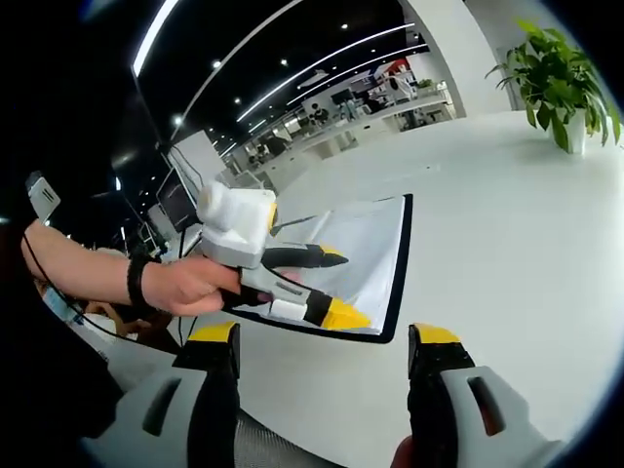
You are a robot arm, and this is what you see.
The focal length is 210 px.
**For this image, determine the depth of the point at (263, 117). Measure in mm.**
4613 millimetres

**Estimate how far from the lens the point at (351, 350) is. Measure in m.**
0.207 metres

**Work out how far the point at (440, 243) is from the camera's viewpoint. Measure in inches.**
10.3 inches

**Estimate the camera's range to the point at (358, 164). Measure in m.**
0.771 metres

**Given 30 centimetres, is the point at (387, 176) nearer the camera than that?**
No

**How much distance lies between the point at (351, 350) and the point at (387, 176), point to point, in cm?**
47.0 centimetres

